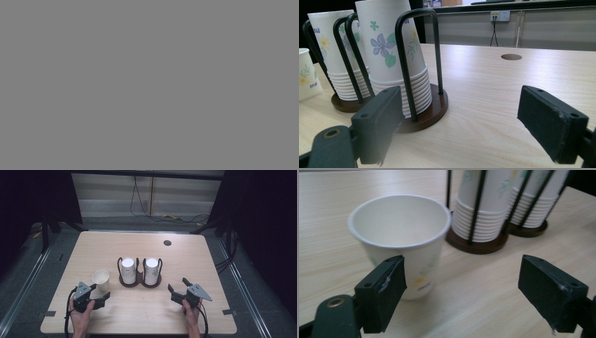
measured depth of the spot at pixel <496, 199> = 171 mm
measured depth of the cup at <400, 240> = 157 mm
measured depth of the spot at pixel <391, 199> = 138 mm
measured depth of the spot at pixel <324, 191> = 289 mm
measured depth of the spot at pixel <477, 282> = 175 mm
